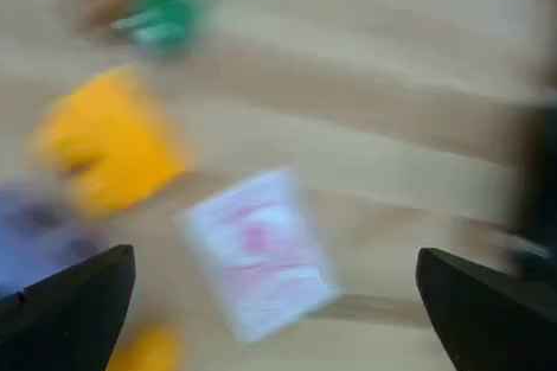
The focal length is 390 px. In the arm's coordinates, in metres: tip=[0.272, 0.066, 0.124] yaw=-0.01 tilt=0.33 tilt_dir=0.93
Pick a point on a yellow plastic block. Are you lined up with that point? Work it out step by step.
Yellow plastic block: pixel (103, 139)
Where the gripper would land: (221, 210)
Gap right in the image ~ -0.061 m
Gap up in the image ~ 0.039 m
Image right, in the arm's axes = (cos(yaw), sin(yaw)) = (cos(-0.01), sin(-0.01)) = (1.000, -0.010)
Image up, in the arm's axes = (-sin(yaw), cos(yaw)) = (0.010, 1.000)
Move = gap right * image right + gap up * image up = -0.061 * (1.000, -0.010) + 0.039 * (0.010, 1.000) = (-0.061, 0.040) m
New position = tip + move = (0.272, 0.066) + (-0.061, 0.040) = (0.211, 0.106) m
Length of the move = sqrt((-0.061)**2 + 0.040**2) = 0.073 m
Lined up (within 0.02 m)? 0.073 >= 0.02, so no
